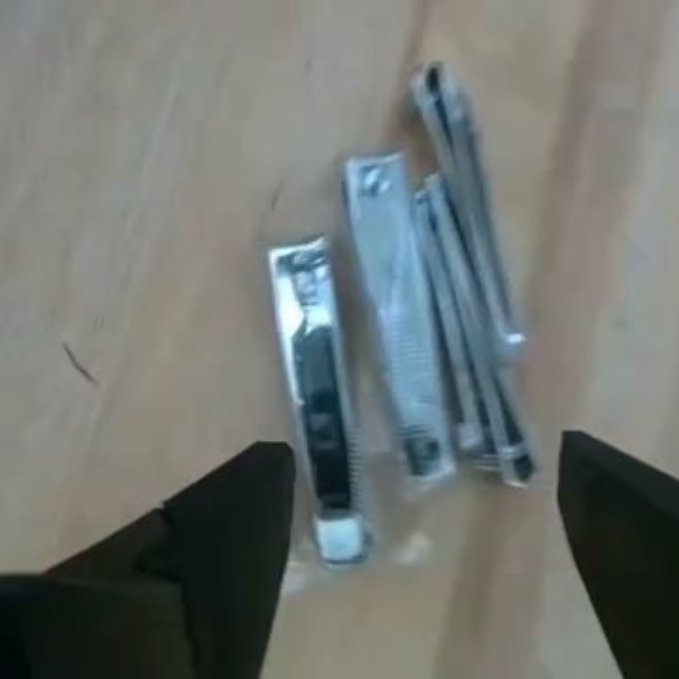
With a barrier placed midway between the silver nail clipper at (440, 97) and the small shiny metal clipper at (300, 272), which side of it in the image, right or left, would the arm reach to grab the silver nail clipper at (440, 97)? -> Right.
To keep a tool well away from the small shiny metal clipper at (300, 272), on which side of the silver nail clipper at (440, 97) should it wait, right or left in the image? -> Right.
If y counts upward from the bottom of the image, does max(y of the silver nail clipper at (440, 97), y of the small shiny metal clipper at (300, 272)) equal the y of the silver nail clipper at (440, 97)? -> Yes.
